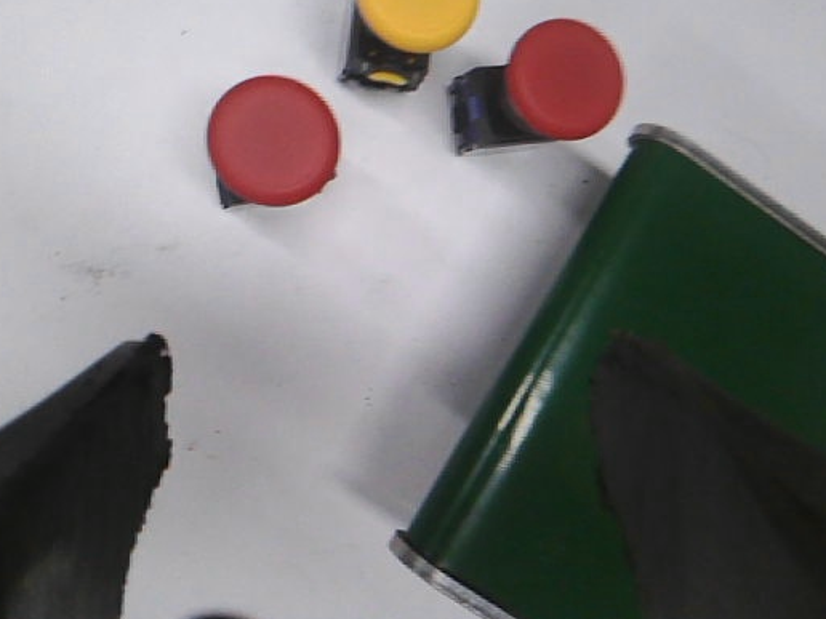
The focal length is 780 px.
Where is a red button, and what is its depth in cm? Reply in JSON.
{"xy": [274, 135], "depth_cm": 22.7}
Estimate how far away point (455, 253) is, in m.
0.309
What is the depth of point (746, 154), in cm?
33.4
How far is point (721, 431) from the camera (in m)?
0.086
